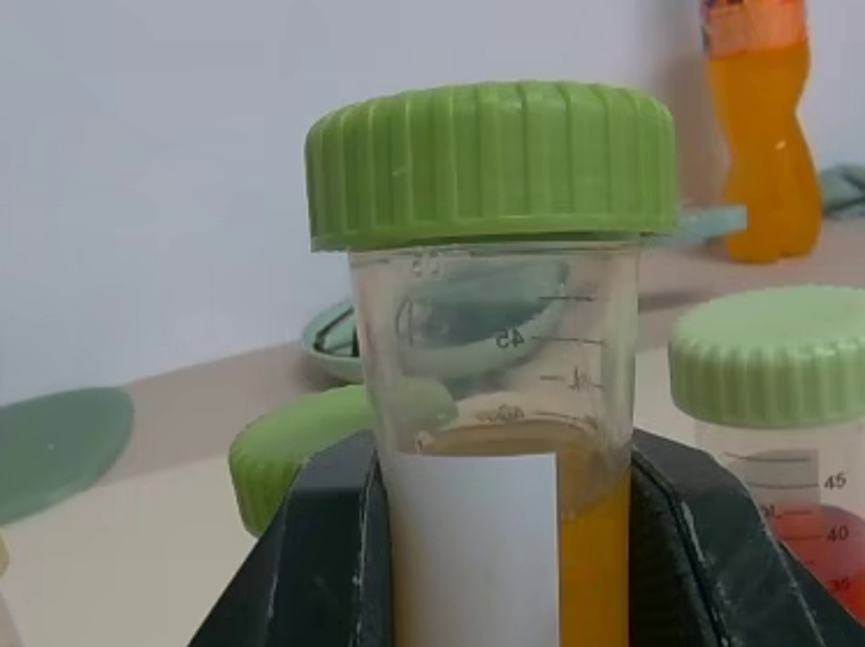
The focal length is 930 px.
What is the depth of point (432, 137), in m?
0.070
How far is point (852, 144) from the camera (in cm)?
68.5
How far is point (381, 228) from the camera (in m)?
0.075
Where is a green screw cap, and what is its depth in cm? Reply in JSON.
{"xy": [529, 161], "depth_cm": 7.0}
